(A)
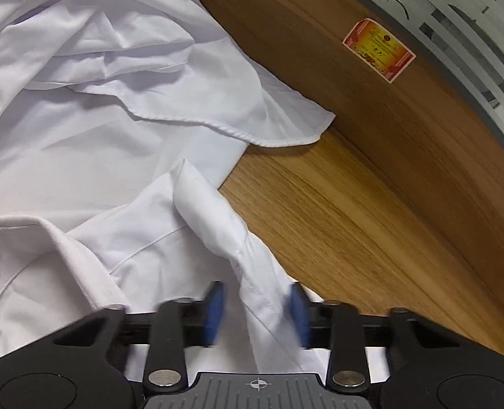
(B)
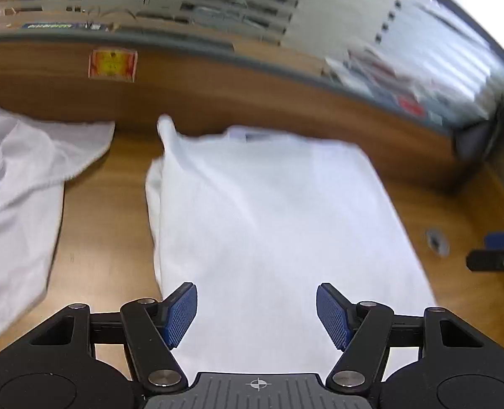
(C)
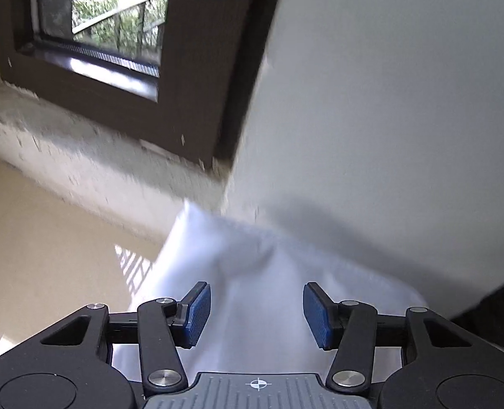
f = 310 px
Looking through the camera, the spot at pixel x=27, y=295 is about 27.4 cm away.
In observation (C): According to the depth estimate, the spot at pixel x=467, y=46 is 11.9 cm from the camera.
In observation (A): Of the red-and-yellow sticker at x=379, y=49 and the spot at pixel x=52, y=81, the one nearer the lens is the spot at pixel x=52, y=81.
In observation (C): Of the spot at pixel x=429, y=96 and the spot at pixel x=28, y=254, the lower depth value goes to the spot at pixel x=429, y=96.
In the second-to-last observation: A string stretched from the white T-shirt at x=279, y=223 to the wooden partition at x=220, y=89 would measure 18.9 cm.
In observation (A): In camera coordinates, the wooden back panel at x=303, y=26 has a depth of 27.9 cm.
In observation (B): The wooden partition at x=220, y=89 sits 39.4 cm from the camera.
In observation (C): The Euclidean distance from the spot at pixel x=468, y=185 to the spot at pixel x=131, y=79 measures 29.8 cm.
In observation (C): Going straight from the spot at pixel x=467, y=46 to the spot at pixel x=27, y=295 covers 43.0 cm.
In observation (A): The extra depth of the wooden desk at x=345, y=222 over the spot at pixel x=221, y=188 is 4.0 cm.
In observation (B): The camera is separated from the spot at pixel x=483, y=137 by 48.5 cm.
